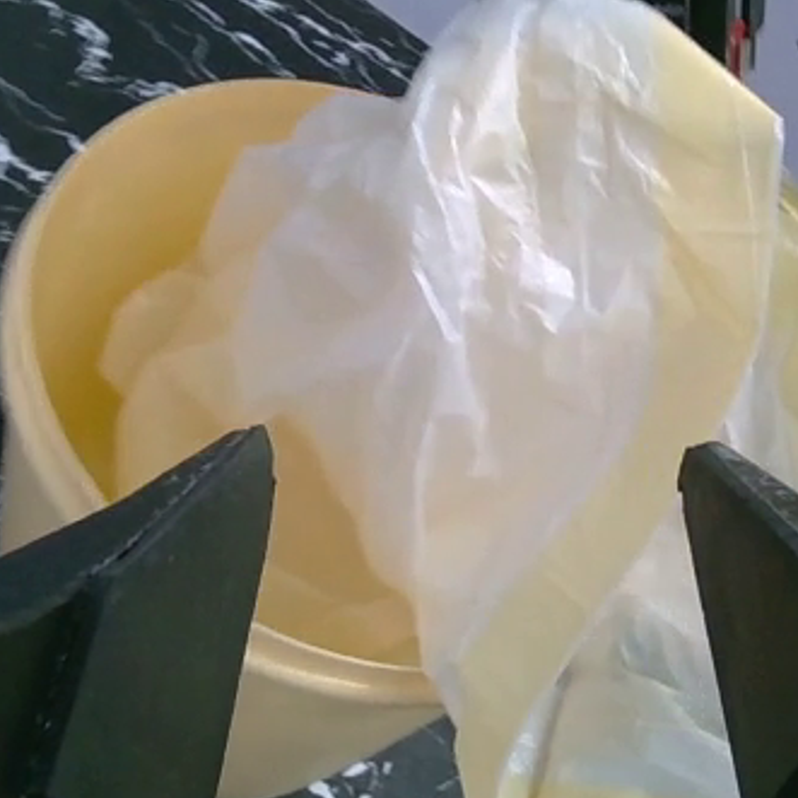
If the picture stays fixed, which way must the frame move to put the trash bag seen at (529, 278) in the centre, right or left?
Right

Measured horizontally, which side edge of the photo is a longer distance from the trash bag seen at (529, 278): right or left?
Left

